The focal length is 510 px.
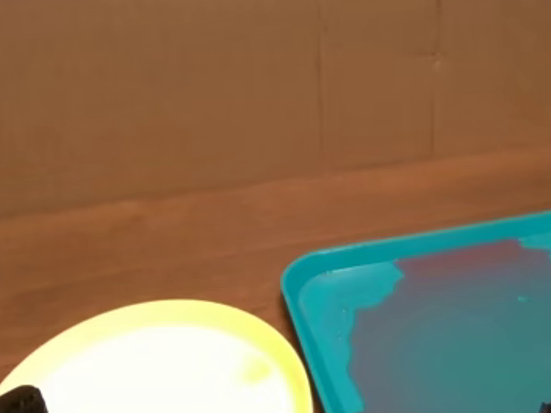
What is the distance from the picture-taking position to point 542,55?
632 mm

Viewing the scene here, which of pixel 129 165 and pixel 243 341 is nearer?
pixel 243 341

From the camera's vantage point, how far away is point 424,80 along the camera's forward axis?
622 millimetres

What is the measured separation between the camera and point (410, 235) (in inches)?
17.68

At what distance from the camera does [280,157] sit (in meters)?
0.632

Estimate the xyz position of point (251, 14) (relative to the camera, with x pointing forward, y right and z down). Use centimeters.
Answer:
(56.5, -2.6, -20.7)

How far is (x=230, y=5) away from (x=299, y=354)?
0.386 meters

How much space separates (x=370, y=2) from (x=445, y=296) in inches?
13.93

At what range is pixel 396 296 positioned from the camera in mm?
397

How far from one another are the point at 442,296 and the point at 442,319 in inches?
1.15

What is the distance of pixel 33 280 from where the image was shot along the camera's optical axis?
0.470 meters

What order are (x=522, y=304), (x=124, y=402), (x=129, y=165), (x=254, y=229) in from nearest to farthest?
(x=124, y=402), (x=522, y=304), (x=254, y=229), (x=129, y=165)

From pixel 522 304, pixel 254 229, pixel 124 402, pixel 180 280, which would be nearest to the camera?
pixel 124 402

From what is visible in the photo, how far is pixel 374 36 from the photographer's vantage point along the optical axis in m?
0.594

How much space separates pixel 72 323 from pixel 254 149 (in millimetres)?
302

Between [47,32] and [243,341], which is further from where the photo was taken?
[47,32]

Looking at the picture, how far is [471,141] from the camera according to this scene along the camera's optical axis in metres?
0.663

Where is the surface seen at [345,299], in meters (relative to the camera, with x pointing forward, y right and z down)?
(0.398, 0.055, 0.074)

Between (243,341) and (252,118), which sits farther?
(252,118)

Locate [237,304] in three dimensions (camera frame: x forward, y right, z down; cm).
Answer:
(40.9, -3.1, 7.9)

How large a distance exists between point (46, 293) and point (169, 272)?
0.353 feet

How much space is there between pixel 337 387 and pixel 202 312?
0.106 meters

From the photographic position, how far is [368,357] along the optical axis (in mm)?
338
